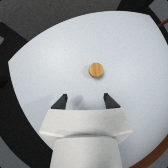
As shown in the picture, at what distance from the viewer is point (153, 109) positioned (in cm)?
21.3

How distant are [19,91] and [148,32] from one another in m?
0.629

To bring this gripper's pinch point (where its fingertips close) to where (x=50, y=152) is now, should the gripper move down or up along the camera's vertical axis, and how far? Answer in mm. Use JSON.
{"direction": "down", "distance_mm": 1638}

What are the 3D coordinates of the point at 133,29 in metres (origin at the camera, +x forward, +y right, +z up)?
(0.194, 0.207, 0.228)

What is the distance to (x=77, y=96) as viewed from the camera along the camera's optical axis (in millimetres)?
198

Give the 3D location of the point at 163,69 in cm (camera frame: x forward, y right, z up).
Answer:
(20.7, 39.7, 7.2)

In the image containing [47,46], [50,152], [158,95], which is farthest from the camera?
[50,152]

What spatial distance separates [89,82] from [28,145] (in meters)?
2.444

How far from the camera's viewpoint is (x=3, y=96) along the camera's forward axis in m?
0.986

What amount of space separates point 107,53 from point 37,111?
11.30 inches

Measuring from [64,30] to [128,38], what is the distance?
0.226 meters

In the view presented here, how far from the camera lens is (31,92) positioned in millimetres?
193

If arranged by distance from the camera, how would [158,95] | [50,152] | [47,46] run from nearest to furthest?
[47,46] < [158,95] < [50,152]

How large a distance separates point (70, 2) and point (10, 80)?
1.693 meters

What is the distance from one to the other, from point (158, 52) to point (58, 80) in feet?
1.494

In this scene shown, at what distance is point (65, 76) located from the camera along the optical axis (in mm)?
195

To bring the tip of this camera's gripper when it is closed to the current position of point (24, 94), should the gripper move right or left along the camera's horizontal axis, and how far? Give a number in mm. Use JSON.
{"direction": "left", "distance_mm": 209}

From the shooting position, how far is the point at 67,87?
196 mm

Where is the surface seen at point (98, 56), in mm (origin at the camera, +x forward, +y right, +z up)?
(195, 40, 78)

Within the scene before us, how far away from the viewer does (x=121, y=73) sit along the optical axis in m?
0.199

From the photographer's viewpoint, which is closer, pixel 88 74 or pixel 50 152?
pixel 88 74

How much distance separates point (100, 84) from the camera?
0.199 meters

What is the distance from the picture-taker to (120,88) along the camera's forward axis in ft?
0.660

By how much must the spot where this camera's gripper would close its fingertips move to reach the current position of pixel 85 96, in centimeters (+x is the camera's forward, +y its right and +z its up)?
(5.3, 0.0, -1.0)

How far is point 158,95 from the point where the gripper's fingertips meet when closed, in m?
0.347

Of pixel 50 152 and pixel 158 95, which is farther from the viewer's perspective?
pixel 50 152
